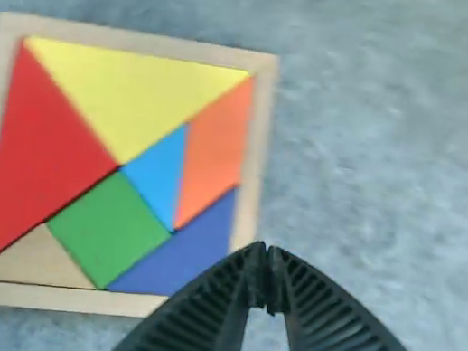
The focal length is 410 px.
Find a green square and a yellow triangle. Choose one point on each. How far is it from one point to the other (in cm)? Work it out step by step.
Green square: pixel (107, 230), depth ≈ 16.8 cm
Yellow triangle: pixel (134, 97), depth ≈ 17.4 cm
Difference across the image ≈ 5.6 cm
Depth difference = 17.4 - 16.8 = 0.6 cm
Straight-line distance = sqrt(difference across the image^2 + depth difference^2) = sqrt(5.6^2 + 0.6^2) = 5.6 cm
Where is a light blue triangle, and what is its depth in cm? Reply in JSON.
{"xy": [154, 173], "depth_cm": 17.1}
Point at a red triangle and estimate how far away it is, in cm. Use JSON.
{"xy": [50, 159], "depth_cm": 16.6}
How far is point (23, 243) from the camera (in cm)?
16.6
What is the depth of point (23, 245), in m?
0.166
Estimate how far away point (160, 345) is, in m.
0.084
